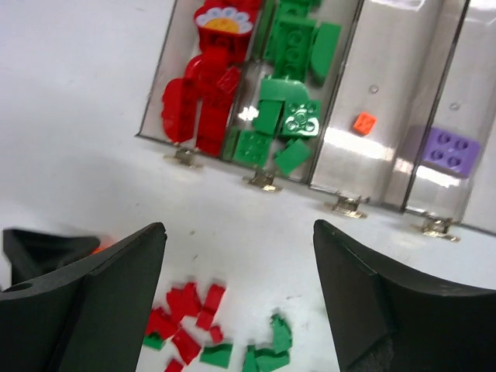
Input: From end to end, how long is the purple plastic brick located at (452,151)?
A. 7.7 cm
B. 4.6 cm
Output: B
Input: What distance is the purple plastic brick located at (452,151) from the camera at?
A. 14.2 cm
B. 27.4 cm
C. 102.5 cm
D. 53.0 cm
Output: B
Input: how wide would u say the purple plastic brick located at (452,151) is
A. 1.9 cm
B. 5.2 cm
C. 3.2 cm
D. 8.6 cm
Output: C
